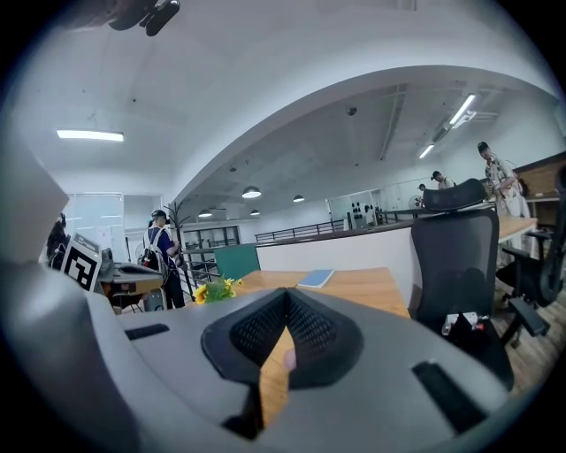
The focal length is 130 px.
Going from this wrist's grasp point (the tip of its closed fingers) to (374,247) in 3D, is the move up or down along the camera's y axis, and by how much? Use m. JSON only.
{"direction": "down", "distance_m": 0.088}

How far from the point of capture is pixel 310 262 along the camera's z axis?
884 millimetres

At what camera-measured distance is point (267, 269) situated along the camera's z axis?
3.508 feet

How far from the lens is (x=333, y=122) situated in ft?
9.01

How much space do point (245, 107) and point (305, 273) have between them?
1.81m

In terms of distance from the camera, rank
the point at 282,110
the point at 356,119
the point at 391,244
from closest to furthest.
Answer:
the point at 391,244 < the point at 282,110 < the point at 356,119

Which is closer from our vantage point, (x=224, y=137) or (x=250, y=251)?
(x=250, y=251)

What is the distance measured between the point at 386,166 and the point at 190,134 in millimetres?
6200

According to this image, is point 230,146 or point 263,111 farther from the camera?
point 230,146

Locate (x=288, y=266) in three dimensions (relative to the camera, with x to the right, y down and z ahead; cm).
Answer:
(1.8, 32.9, 97.0)

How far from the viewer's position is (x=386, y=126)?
2743 mm

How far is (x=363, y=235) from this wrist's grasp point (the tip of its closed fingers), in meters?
0.76

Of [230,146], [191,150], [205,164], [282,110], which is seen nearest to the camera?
[282,110]

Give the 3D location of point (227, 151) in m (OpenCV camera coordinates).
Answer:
(-0.717, -0.870, 1.441)

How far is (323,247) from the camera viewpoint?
2.746 feet

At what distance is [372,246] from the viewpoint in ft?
2.26

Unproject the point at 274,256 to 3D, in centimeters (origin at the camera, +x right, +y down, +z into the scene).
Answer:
(-9.2, 26.1, 102.5)

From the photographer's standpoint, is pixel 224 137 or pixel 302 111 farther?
pixel 224 137

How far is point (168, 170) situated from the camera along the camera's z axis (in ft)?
8.36

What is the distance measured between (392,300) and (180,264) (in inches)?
84.80

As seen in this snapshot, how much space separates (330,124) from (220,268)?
3789mm

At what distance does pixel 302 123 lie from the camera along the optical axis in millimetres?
2730

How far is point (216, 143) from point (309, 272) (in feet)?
6.10

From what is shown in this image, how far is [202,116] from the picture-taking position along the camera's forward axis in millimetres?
1743

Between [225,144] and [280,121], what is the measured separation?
70.6 cm

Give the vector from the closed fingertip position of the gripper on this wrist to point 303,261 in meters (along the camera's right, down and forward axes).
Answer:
(0.129, 0.217, 0.803)

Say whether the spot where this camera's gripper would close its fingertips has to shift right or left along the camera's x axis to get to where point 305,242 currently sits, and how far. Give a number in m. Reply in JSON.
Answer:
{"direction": "right", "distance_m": 0.137}
